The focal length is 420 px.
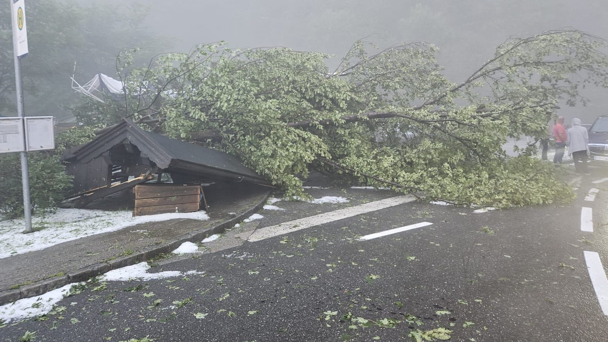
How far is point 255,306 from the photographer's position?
3594 millimetres

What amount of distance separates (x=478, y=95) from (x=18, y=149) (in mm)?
10231

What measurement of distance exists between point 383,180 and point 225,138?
11.2 feet

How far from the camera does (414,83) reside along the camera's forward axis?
38.3ft

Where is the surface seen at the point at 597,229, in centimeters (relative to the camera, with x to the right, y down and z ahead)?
(432, 86, 615)

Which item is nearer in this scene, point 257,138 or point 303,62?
point 257,138

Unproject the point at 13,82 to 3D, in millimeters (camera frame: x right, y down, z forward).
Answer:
(-15584, -4743, 22439)

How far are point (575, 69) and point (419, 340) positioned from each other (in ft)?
35.8

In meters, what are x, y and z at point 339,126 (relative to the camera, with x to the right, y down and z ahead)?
(0.84, -1.05, 9.82)

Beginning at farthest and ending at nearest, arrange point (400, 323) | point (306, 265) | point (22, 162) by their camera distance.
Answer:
point (22, 162) > point (306, 265) > point (400, 323)

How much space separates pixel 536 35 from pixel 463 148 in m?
3.85

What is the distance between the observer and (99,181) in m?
7.28

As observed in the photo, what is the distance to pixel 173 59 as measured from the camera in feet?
28.7

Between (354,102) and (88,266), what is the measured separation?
800cm

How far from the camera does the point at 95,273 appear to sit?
426cm

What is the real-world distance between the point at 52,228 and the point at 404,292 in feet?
15.9

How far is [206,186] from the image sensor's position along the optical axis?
8.93 metres

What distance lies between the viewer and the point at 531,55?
1060cm

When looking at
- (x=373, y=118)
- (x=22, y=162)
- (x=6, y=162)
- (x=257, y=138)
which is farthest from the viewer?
(x=373, y=118)

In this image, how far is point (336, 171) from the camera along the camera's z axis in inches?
373

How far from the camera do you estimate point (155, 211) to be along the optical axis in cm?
655

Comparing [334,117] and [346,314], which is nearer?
[346,314]

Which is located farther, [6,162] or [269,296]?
[6,162]
